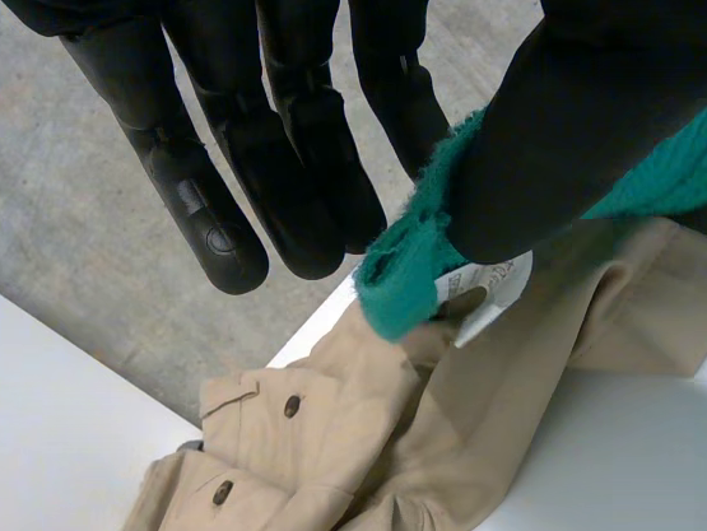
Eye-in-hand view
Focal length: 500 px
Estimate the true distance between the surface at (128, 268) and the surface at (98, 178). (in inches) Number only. 4.2
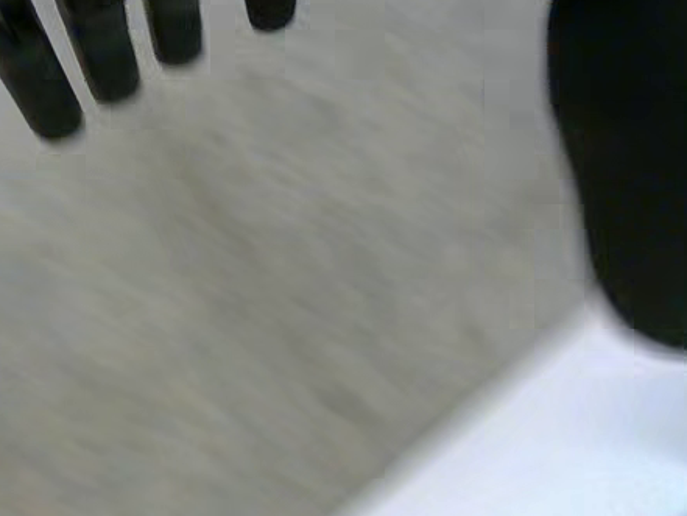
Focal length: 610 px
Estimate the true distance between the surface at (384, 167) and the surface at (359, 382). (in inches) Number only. 10.0
